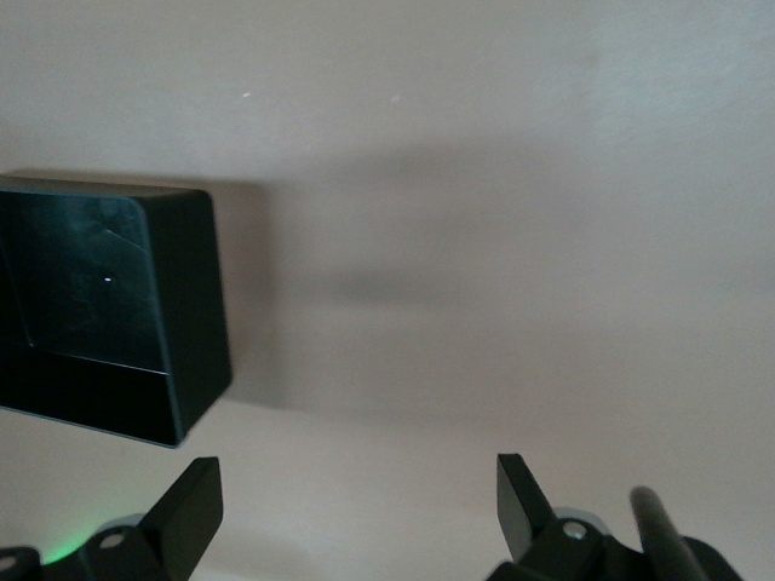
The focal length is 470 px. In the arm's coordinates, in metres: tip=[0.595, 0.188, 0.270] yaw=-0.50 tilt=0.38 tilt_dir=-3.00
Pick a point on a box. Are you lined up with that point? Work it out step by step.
Box: at (195, 304)
Where the gripper would land: (471, 259)
Error right in the picture ≈ -0.250 m
Error up in the picture ≈ -0.048 m
Picture right, in the arm's axes = (cos(yaw), sin(yaw)) = (cos(-0.50), sin(-0.50)) = (0.878, -0.479)
Picture up, in the arm's axes = (-sin(yaw), cos(yaw)) = (0.479, 0.878)
Move = error right · picture right + error up · picture up = -0.250 · (0.878, -0.479) + (-0.048) · (0.479, 0.878) = (-0.242, 0.078) m
New position = tip + move = (0.595, 0.188) + (-0.242, 0.078) = (0.353, 0.266) m
Length of the move = √((-0.242)² + 0.078²) = 0.254 m
Lined up (within 0.02 m)? 0.254 ≥ 0.02, so no
